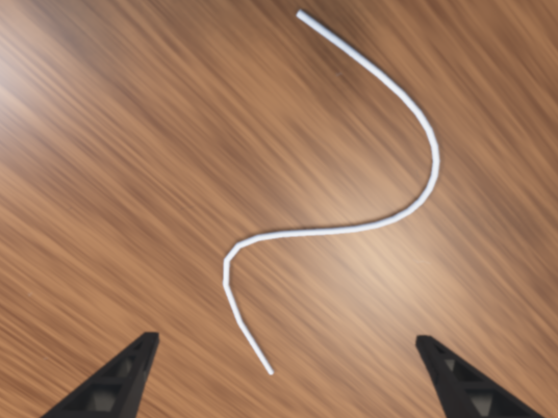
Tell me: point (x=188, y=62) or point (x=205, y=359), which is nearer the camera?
point (x=188, y=62)
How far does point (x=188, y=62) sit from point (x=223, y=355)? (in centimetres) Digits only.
19.2
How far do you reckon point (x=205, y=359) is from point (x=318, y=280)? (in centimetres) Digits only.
9.9
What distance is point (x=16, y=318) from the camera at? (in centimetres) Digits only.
30.8
